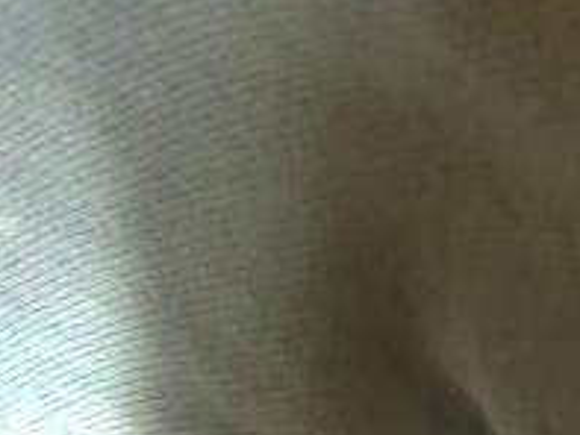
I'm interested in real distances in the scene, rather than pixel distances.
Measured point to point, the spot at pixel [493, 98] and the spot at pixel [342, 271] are nineteen millimetres apart.
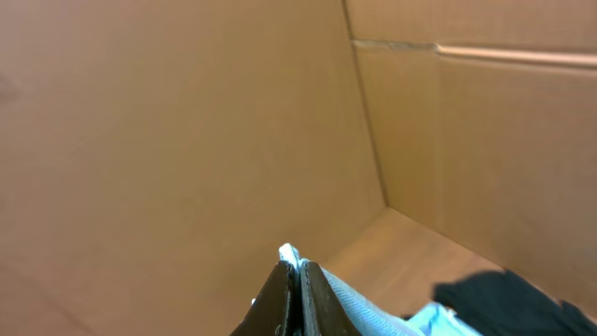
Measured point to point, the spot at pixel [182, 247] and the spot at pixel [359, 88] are four hundred eighty-one millimetres apart.
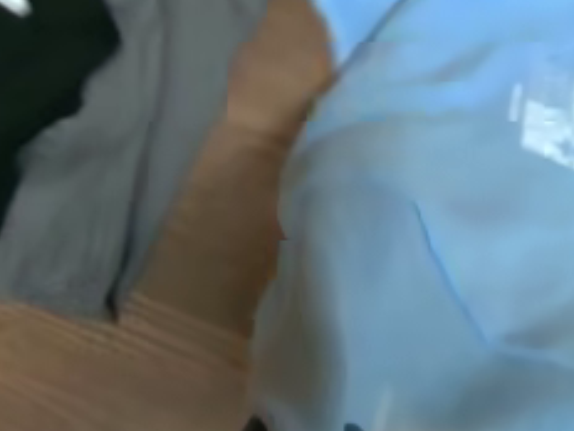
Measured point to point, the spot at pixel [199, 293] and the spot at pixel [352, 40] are one hundred sixty-eight millimetres apart.
